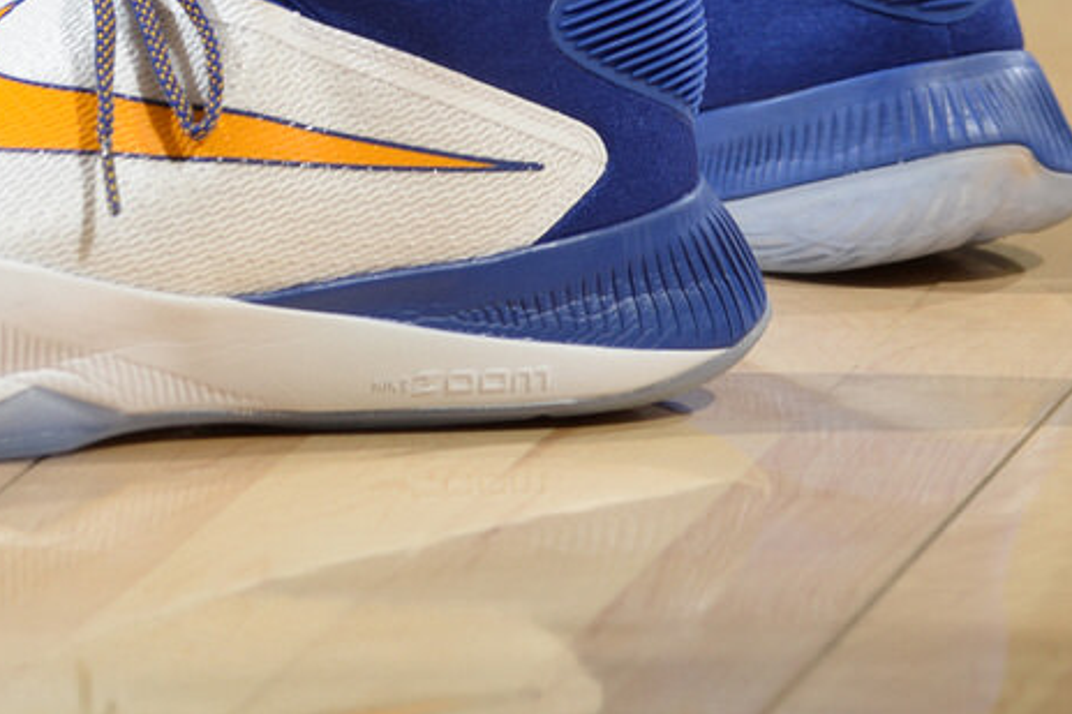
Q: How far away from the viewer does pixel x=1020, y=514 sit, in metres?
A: Pixel x=1020, y=514 sits about 0.951 metres away.
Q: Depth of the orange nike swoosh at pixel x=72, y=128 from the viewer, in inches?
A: I'd say 38.4 inches.
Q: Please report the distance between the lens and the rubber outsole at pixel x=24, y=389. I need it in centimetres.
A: 97.0 centimetres, roughly.
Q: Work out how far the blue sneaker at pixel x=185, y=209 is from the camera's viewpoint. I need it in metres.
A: It's 0.975 metres away.
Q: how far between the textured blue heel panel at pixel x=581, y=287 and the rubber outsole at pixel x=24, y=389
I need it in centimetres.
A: About 13.3 centimetres.
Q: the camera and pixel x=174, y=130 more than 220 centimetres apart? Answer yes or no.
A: no
